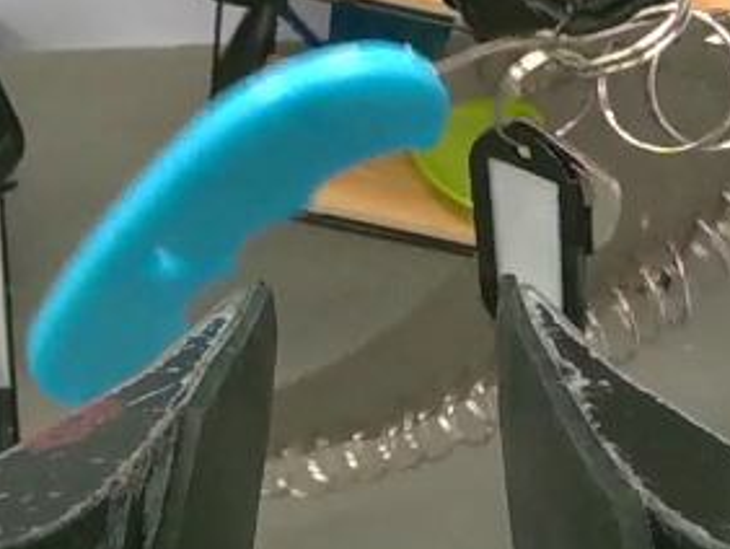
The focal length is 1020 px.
Query: Camera distance of the keys at [526, 216]?
Result: It's 15.9 centimeters away.
Query: What depth does the camera see pixel [97, 431] at?
Result: Pixel [97, 431] sits about 9.5 centimeters away.
Query: Does pixel [420, 477] appear closer to the camera than pixel [609, 47] in this picture? (Y/N)
Result: N
Query: Which is nearer in depth, pixel [14, 280] or pixel [239, 234]?
Result: pixel [239, 234]
Query: Is distance camera to pixel [135, 306] smaller than 38 centimeters? (Y/N)
Result: Y
